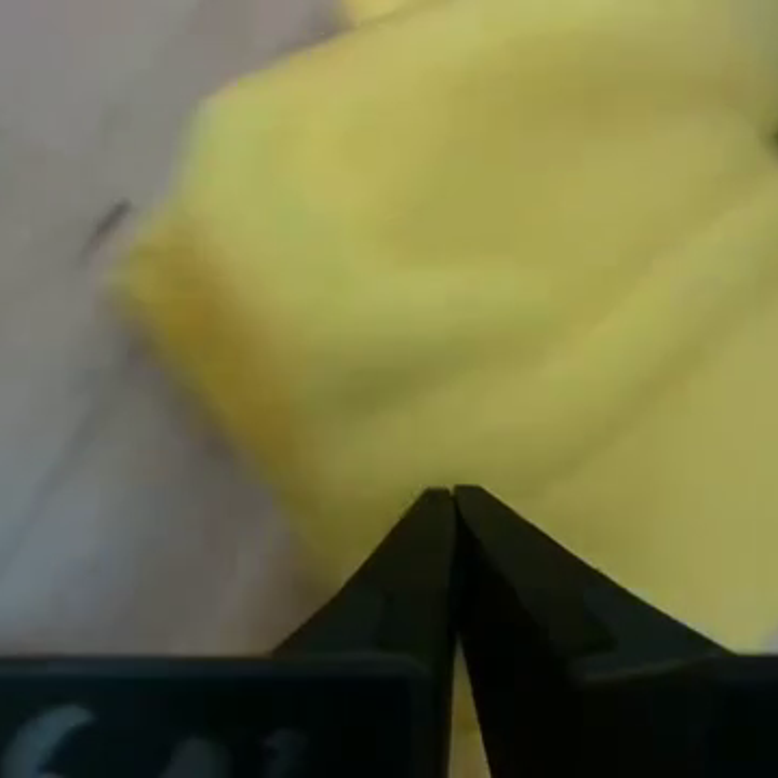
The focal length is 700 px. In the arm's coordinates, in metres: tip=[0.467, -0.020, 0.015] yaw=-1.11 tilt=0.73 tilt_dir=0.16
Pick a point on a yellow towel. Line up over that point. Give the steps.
Yellow towel: at (493, 277)
Going straight down, the gripper lands at: (422, 530)
Offset right in the image: about 0.013 m
Offset up in the image: about 0.046 m
Image right, in the arm's axes = (cos(yaw), sin(yaw)) = (cos(-1.11), sin(-1.11)) = (0.445, -0.896)
Image up, in the arm's axes = (-sin(yaw), cos(yaw)) = (0.896, 0.445)
Move = offset right * image right + offset up * image up = 0.013 * (0.445, -0.896) + 0.046 * (0.896, 0.445) = (0.047, 0.009) m
Target = tip + move = (0.467, -0.020) + (0.047, 0.009) = (0.514, -0.011) m
Length of the move = sqrt(0.047^2 + 0.009^2) = 0.048 m
Already lined up (within 0.02 m)? 0.048 >= 0.02, so no
